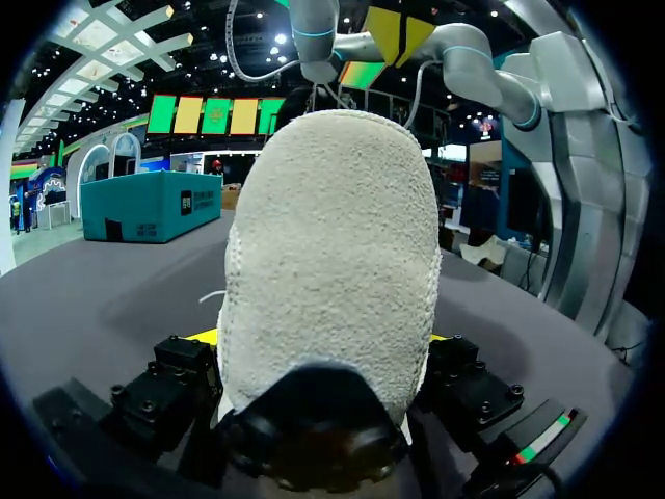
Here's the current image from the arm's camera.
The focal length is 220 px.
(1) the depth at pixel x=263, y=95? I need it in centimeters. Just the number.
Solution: 432.0
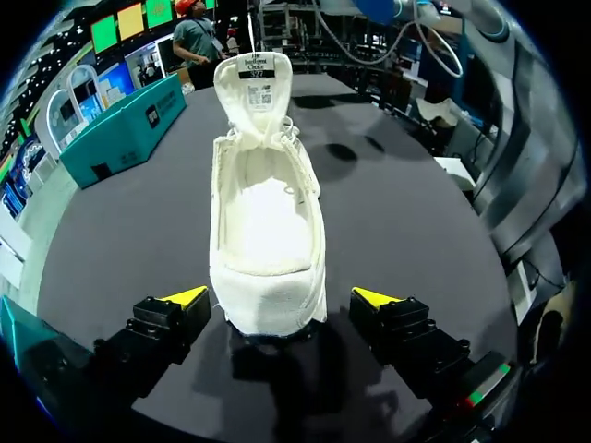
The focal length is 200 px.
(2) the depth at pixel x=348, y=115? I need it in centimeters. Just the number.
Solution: 41.1
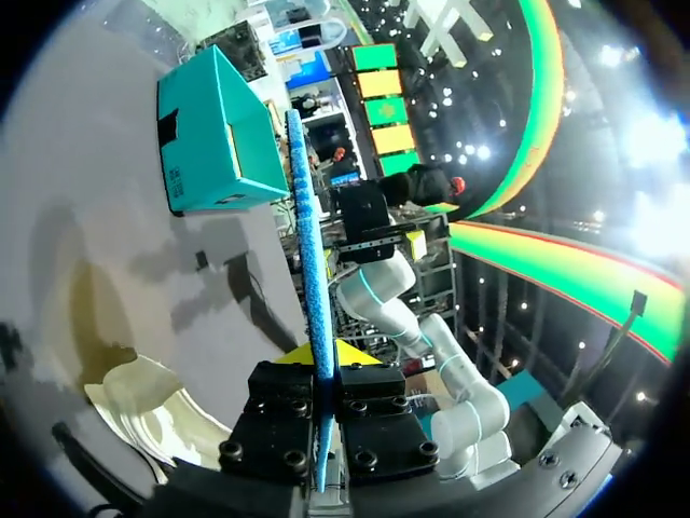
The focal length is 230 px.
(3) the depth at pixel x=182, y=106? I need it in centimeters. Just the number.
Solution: 25.8
